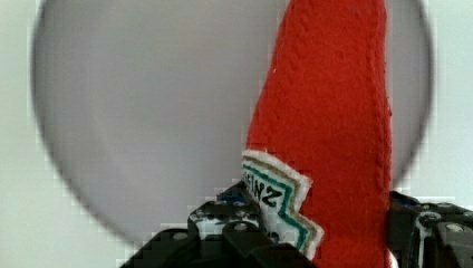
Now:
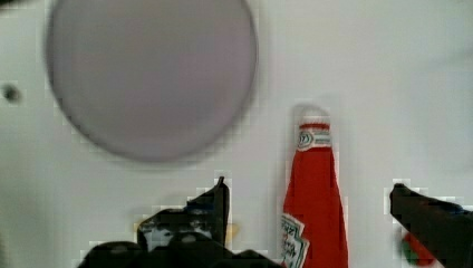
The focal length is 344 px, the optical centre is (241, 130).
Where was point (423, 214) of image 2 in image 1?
on the gripper
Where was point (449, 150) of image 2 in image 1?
out of view
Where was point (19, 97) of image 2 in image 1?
out of view
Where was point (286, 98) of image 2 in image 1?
out of view
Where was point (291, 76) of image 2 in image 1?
out of view
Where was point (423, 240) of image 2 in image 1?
on the gripper
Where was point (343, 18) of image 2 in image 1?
out of view
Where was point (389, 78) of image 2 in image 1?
out of view
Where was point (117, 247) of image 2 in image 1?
on the gripper
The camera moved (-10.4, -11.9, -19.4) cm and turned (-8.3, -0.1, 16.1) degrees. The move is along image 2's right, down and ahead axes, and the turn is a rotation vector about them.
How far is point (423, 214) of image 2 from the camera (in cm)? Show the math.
Match in image 1: it moves with the camera, so can't triangulate
Depth ≈ 14.1 cm
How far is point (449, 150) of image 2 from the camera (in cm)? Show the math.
Match in image 1: out of view, so can't triangulate
Depth ≈ 39.1 cm
